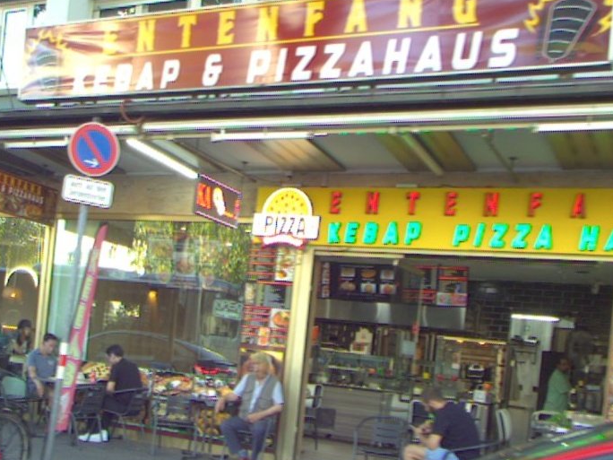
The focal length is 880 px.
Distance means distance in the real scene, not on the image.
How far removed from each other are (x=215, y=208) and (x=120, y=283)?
3350 millimetres

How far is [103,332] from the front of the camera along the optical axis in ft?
39.7

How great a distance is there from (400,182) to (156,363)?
5211 millimetres

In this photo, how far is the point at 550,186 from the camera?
956 cm

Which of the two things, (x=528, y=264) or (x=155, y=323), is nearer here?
(x=528, y=264)

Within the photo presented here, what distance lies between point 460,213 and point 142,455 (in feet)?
14.2

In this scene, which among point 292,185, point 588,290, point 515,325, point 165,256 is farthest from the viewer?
point 515,325

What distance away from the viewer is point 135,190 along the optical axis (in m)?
11.4

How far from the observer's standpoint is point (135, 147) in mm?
9617

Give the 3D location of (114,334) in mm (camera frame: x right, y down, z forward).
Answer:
(-2752, 1406, 12366)

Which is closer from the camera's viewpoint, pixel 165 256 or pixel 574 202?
pixel 574 202

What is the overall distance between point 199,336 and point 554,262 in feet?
22.1

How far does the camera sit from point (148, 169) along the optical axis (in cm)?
1112

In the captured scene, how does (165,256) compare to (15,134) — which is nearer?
(15,134)

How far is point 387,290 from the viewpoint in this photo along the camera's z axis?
13471 millimetres

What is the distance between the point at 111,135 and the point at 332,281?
275 inches

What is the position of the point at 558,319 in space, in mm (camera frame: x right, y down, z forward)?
(4147, 1494, 15563)

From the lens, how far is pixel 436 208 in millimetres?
9865

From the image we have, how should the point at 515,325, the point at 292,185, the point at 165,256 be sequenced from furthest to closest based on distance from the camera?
1. the point at 515,325
2. the point at 165,256
3. the point at 292,185

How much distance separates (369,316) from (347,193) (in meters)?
5.42

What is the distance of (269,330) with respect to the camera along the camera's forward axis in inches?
411

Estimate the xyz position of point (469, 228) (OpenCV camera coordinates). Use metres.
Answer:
(1.65, 0.01, 9.65)

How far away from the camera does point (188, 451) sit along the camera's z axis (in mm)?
10587
